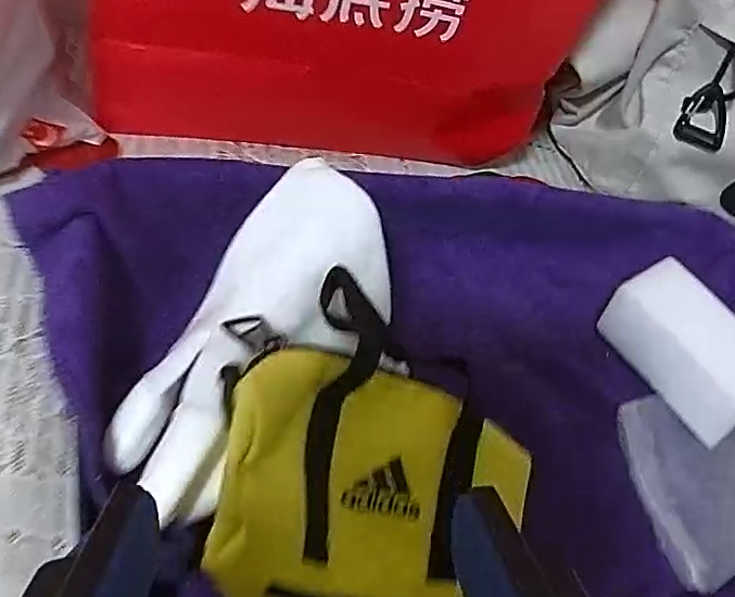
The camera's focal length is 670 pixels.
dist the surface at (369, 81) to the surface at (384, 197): 6.2 cm
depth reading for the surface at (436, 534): 19.5 cm
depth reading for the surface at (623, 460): 26.7 cm
